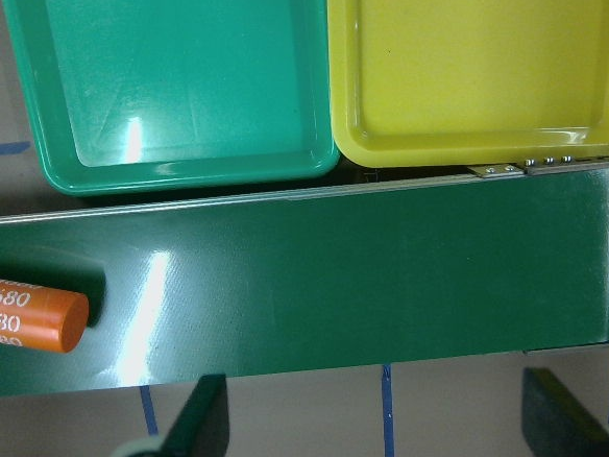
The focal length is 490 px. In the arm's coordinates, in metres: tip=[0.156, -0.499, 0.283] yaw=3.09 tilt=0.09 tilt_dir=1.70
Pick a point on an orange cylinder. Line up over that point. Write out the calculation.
Orange cylinder: at (45, 318)
Where the gripper would land: (346, 225)
Error right in the picture ≈ -0.223 m
Error up in the picture ≈ -0.057 m
Picture right, in the arm's axes = (cos(yaw), sin(yaw)) = (cos(3.09), sin(3.09)) = (-0.999, 0.052)
Picture up, in the arm's axes = (-sin(yaw), cos(yaw)) = (-0.052, -0.999)
Move = error right * picture right + error up * picture up = -0.223 * (-0.999, 0.052) + (-0.057) * (-0.052, -0.999) = (0.226, 0.045) m
Goal = tip + move = (0.156, -0.499) + (0.226, 0.045) = (0.382, -0.454) m
Distance to move = sqrt(0.226^2 + 0.045^2) = 0.230 m
Lined up before moving (within 0.02 m)? 0.230 >= 0.02, so no
